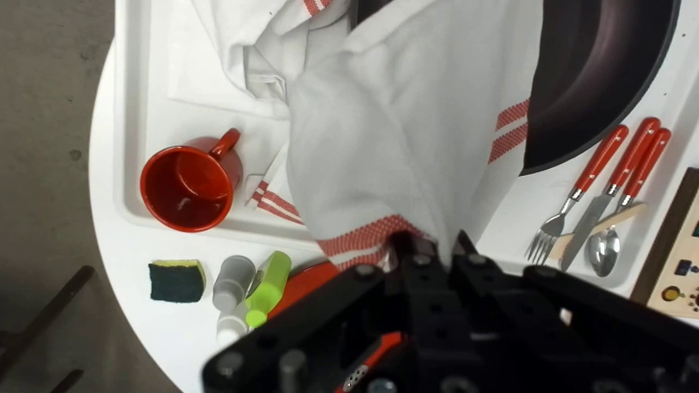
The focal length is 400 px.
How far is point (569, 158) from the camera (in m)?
0.417
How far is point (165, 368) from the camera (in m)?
0.575
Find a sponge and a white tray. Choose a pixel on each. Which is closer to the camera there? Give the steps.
Sponge: at (177, 281), depth ≈ 51.2 cm
White tray: at (131, 137), depth ≈ 45.1 cm
Compare the depths: 45.1 < 51.2
Closer: white tray
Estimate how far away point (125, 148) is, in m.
0.449
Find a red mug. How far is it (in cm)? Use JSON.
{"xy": [188, 185], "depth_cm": 48.1}
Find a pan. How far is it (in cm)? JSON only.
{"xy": [584, 92], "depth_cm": 42.3}
